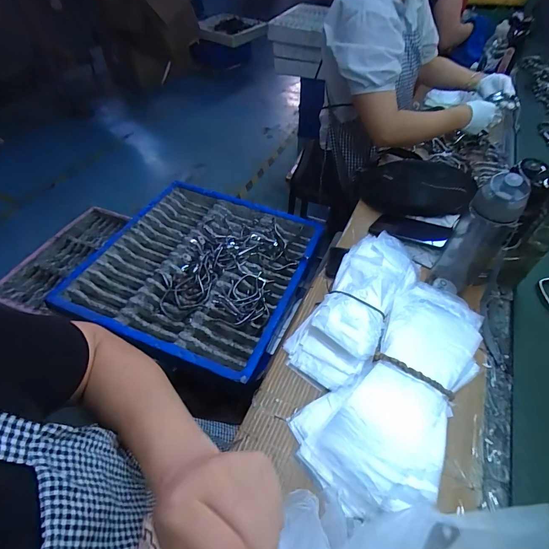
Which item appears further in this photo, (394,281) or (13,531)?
(394,281)

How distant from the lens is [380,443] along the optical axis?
410 millimetres

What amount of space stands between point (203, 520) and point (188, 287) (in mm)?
743

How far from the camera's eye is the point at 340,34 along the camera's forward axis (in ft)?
2.370

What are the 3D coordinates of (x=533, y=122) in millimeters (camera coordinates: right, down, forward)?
(814, -476, 990)

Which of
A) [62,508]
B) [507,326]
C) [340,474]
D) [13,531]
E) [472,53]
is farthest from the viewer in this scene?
[472,53]

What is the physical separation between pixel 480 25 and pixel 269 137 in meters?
1.551

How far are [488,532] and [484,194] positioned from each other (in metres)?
0.402

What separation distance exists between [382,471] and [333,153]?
88.7 centimetres

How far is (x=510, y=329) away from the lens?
1.841ft

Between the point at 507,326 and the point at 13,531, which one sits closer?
the point at 13,531

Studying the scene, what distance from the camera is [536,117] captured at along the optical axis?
1004mm

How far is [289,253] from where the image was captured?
962 mm

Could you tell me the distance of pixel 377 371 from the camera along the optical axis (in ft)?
1.560

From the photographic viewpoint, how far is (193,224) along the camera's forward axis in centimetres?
107.3

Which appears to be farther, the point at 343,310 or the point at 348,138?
the point at 348,138

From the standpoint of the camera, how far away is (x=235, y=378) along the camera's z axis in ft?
2.304

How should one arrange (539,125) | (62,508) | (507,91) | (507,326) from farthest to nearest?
(539,125) > (507,91) > (507,326) > (62,508)

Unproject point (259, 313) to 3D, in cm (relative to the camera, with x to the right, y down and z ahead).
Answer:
(-3.6, 9.8, 83.3)

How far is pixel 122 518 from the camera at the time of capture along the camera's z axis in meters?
0.251

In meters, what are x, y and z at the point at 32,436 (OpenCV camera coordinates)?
(-0.154, 0.103, 0.218)

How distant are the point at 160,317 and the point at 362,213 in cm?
56.5

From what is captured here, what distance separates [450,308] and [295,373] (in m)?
0.278
